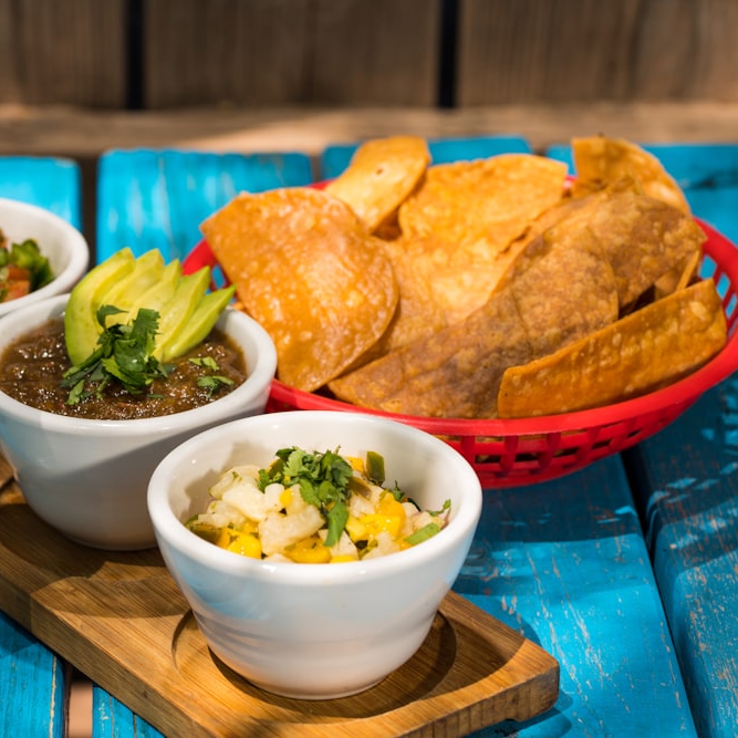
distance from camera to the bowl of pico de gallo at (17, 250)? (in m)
It's 0.848 meters away.
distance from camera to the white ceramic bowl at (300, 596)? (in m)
It's 0.615 meters away.
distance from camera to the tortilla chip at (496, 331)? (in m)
It's 0.753 meters away.
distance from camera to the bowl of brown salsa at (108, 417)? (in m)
It's 0.701 meters away.
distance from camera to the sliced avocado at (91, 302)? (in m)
It's 0.742 meters away.
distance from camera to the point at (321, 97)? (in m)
It's 1.256 meters away.
